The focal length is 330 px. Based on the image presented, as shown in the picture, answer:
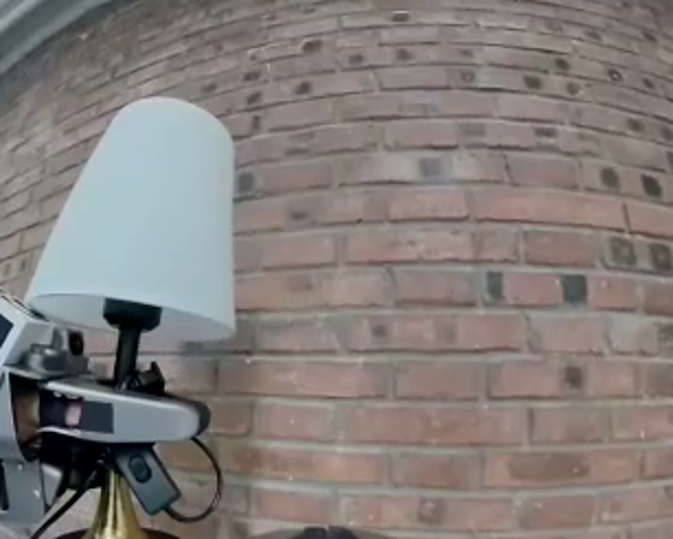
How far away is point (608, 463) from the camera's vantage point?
0.321 metres

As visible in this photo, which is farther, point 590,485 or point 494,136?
point 494,136

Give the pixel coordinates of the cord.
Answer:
(58, 513)

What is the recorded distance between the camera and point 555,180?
18.09 inches

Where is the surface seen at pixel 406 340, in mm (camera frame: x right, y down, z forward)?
(92, 89, 418)

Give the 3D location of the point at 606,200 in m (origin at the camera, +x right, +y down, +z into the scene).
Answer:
(0.400, -0.127, 0.439)

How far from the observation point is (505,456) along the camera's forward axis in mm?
350

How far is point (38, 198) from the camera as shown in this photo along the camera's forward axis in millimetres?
649

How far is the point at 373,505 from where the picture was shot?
0.353 meters

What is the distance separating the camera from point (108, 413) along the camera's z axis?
0.163 m

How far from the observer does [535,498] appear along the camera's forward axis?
1.062ft

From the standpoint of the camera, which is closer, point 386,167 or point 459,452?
point 459,452

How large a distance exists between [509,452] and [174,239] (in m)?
0.435

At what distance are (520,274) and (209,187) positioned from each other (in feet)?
1.275

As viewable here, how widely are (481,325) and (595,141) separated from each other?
1.229 feet

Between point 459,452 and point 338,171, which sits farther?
point 338,171

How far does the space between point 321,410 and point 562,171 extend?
499 millimetres

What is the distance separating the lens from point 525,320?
15.86 inches
